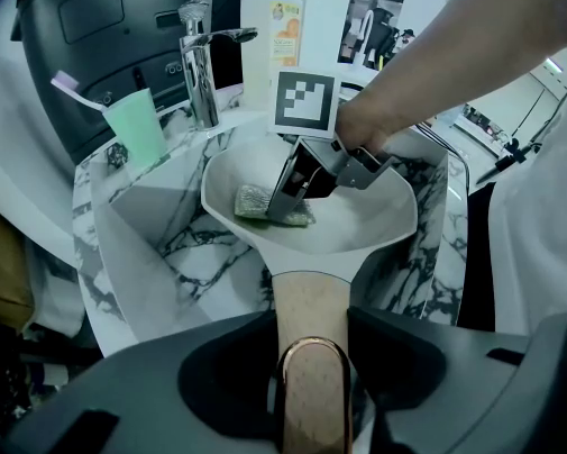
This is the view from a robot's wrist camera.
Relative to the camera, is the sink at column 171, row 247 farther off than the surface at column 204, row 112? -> yes
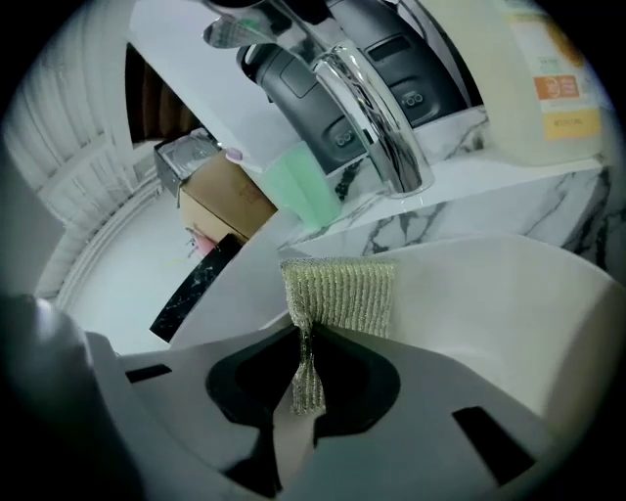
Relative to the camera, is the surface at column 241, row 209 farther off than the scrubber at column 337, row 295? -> yes
